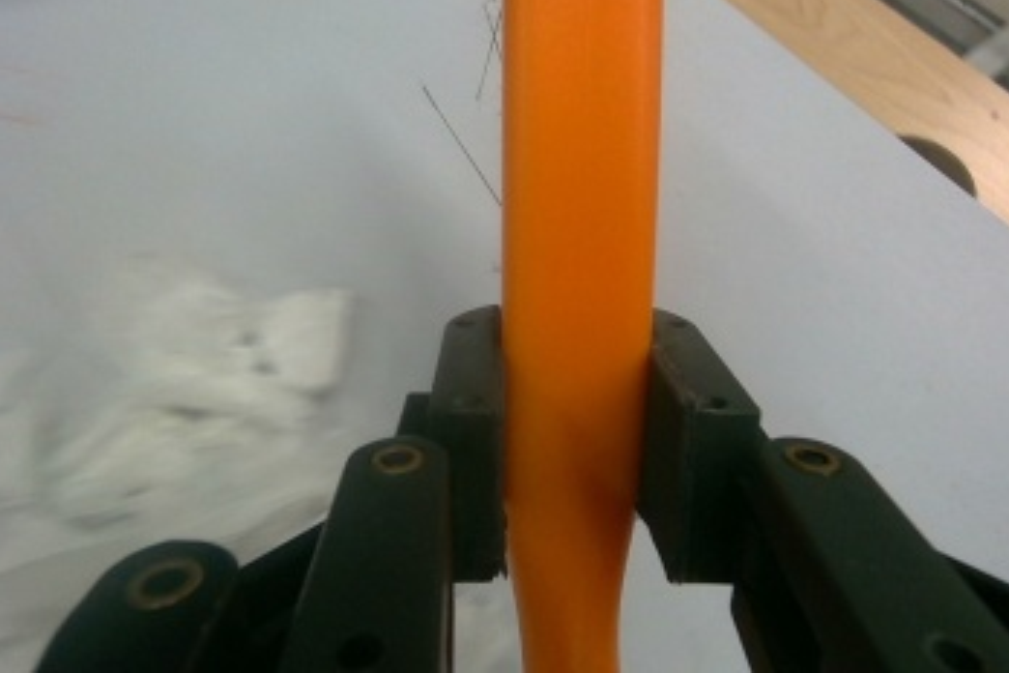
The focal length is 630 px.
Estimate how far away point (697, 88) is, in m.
0.265
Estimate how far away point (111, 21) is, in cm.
25.3
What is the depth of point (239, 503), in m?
0.182
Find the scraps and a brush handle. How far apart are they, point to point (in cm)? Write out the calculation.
Scraps: at (187, 369), depth ≈ 19.7 cm
Brush handle: at (581, 195), depth ≈ 8.5 cm
Gap in the image plane ≈ 11.5 cm
Depth gap = 19.7 - 8.5 = 11.2 cm
Total distance = √(gap in the image plane² + depth gap²) = √(11.5² + 11.2²) = 16.1 cm
